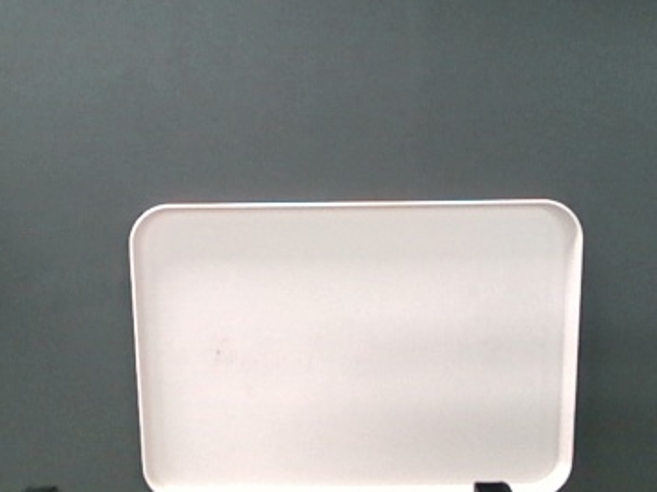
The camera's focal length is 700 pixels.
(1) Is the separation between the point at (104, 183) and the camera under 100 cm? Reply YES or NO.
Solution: YES
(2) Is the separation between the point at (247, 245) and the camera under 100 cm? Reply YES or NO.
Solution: YES
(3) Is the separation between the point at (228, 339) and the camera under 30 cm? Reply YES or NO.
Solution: NO
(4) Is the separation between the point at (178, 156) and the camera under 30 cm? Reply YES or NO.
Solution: NO
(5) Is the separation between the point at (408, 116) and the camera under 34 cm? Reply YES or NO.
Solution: NO
